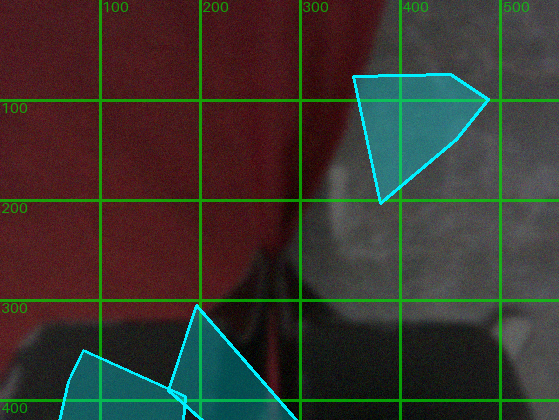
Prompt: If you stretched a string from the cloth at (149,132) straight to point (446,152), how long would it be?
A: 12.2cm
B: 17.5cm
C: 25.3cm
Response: A: 12.2cm

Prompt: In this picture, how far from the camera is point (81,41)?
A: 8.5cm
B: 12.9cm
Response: B: 12.9cm

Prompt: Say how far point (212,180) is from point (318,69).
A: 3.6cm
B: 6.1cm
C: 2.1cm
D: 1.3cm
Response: B: 6.1cm

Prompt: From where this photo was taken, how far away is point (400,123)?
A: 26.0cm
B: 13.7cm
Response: B: 13.7cm

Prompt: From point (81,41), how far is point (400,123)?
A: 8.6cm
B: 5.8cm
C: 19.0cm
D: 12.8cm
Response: D: 12.8cm

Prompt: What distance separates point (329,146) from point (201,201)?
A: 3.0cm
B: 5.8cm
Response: B: 5.8cm

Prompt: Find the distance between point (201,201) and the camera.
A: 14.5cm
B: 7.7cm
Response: A: 14.5cm

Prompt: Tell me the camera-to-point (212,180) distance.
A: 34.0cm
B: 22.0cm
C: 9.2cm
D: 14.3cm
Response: D: 14.3cm

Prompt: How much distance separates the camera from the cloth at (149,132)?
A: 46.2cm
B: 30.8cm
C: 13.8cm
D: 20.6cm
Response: C: 13.8cm

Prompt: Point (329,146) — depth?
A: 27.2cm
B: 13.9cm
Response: B: 13.9cm

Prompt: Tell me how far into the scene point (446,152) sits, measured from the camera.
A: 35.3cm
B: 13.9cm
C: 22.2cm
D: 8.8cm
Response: B: 13.9cm

